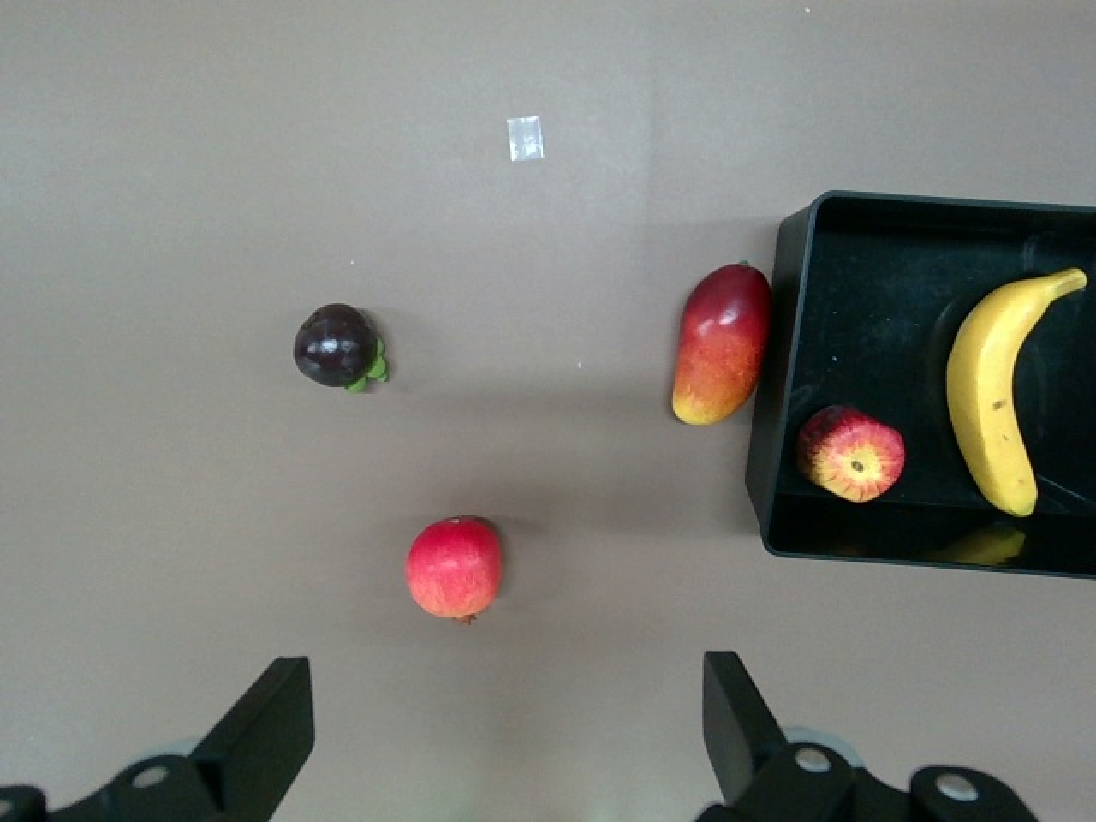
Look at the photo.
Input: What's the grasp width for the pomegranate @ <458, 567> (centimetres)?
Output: 7.6 centimetres
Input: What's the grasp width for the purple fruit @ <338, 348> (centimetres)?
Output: 5.5 centimetres
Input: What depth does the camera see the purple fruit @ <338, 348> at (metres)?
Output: 0.478 metres
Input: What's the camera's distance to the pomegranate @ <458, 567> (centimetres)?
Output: 50.3 centimetres
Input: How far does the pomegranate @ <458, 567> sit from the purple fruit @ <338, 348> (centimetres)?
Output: 18.5 centimetres
